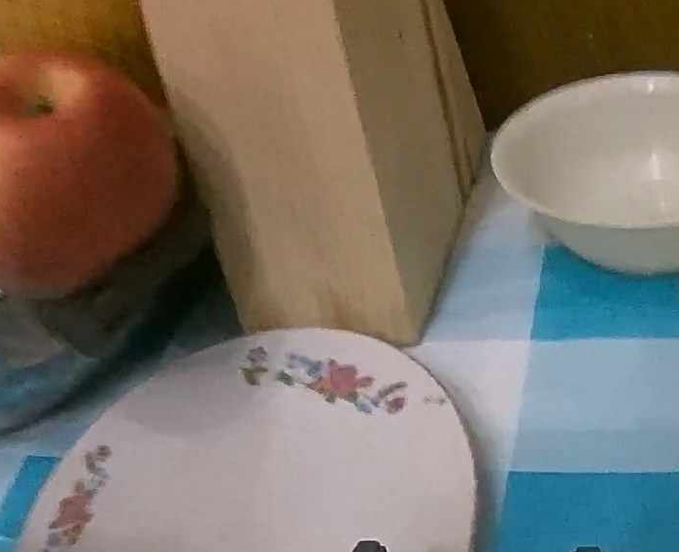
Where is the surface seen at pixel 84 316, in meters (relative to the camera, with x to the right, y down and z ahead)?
(-0.089, 0.011, 0.243)

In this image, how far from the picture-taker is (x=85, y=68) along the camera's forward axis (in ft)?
0.721

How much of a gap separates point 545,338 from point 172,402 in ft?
0.482

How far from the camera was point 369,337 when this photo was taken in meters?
0.262

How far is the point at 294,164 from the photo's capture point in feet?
0.827

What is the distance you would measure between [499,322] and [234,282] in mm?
104

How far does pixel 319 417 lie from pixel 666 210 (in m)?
0.169

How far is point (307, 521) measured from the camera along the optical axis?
223 mm

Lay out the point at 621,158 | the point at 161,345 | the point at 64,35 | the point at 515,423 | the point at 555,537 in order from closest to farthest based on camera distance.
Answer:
the point at 555,537 < the point at 515,423 < the point at 64,35 < the point at 621,158 < the point at 161,345

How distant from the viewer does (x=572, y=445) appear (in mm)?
212

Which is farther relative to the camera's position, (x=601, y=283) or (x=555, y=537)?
(x=601, y=283)

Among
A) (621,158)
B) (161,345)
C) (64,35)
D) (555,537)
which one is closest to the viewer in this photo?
(555,537)

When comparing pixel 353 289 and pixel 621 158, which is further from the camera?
pixel 621 158

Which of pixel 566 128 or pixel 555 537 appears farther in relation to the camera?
pixel 566 128

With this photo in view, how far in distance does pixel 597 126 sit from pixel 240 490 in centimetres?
20.5

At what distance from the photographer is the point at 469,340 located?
0.869ft

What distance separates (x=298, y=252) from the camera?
0.268m

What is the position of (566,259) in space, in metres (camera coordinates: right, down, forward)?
(0.090, -0.008, 0.282)

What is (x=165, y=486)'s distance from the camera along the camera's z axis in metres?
0.259

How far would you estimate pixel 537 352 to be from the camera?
9.81 inches

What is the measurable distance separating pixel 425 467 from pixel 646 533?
6.9 centimetres

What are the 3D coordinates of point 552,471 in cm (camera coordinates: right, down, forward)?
(6.4, 5.9, 20.8)

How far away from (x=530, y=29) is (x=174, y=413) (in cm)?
25.0
